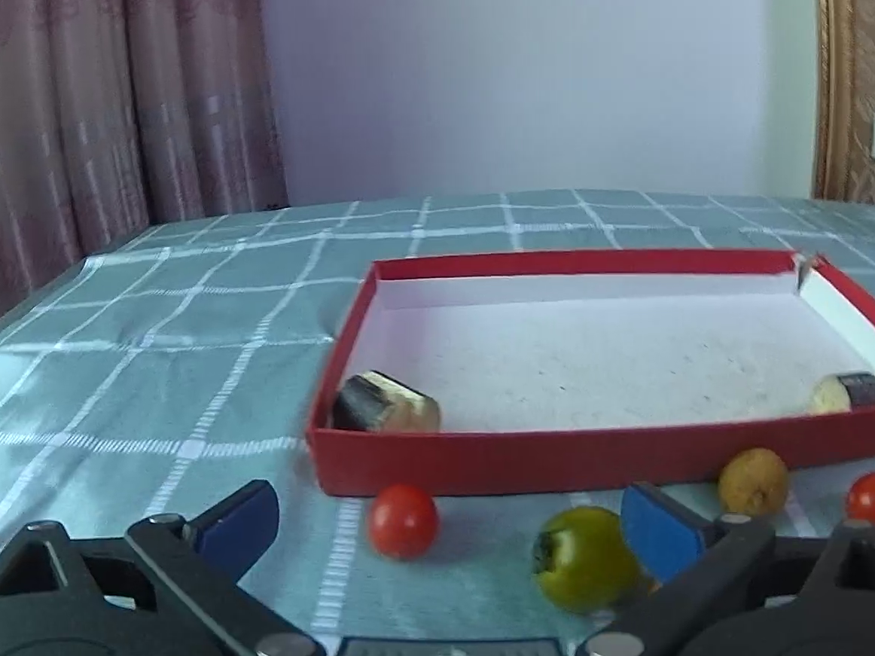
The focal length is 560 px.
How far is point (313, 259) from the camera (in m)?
0.48
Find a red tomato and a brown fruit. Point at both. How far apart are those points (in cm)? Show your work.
Red tomato: pixel (402, 520), depth: about 18.5 cm
Brown fruit: pixel (753, 480), depth: about 18.2 cm
Offset in the image plane: about 12.8 cm
Depth offset = 18.5 - 18.2 = 0.3 cm
Distance = sqrt(offset in the image plane^2 + depth offset^2) = sqrt(12.8^2 + 0.3^2) = 12.8 cm
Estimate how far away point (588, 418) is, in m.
0.26
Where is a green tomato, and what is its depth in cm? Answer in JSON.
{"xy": [580, 559], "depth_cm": 15.6}
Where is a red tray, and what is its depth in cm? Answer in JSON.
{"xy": [618, 458], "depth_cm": 20.2}
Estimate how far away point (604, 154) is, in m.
1.10
